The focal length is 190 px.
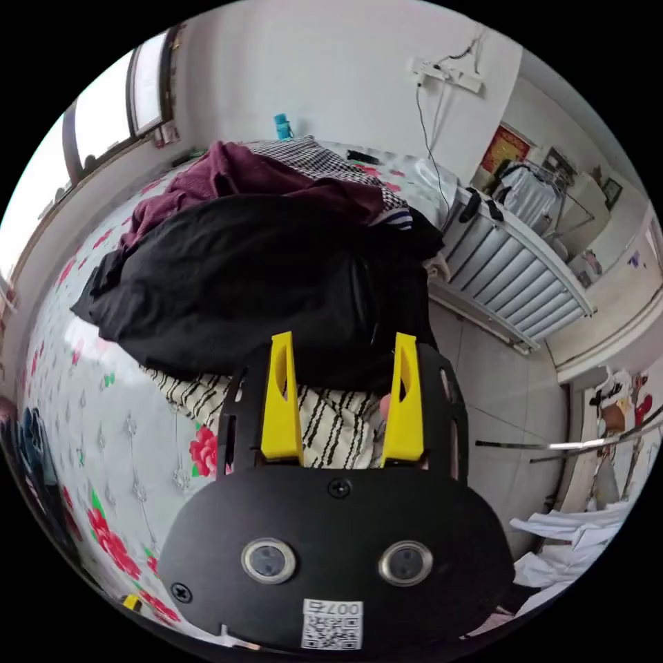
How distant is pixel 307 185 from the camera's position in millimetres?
256

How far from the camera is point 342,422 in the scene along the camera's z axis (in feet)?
0.847

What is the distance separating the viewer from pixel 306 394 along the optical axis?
0.261 metres

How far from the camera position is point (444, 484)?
0.042m

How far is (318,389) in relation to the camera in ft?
0.887

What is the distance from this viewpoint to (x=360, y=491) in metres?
0.043

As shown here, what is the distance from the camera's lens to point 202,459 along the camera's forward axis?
0.745ft

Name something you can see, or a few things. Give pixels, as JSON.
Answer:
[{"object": "maroon garment", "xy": [242, 173]}, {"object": "black-and-white checked fabric", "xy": [311, 155]}, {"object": "white ribbed radiator", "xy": [511, 276]}, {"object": "crumpled black pants", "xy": [262, 283]}]

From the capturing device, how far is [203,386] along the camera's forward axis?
25.0cm
